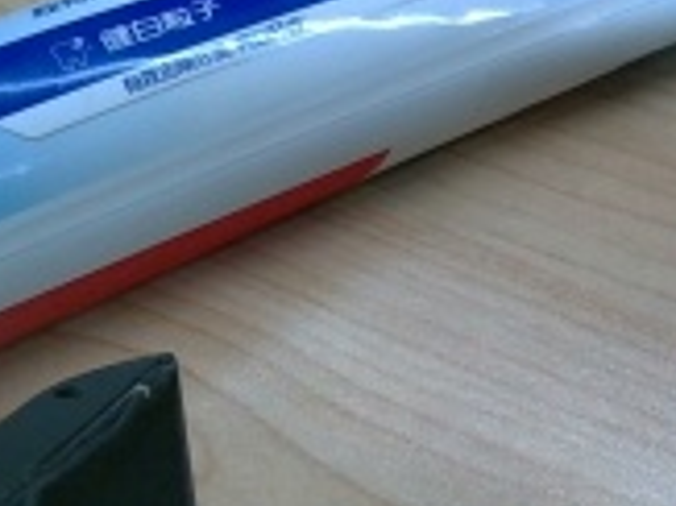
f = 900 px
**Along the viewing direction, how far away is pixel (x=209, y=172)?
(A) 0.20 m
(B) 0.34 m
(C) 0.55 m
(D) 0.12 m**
D

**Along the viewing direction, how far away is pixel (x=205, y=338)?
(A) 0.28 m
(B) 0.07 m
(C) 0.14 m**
C

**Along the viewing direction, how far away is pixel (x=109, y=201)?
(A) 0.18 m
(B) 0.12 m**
B

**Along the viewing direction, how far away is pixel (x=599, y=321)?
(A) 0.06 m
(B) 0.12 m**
B

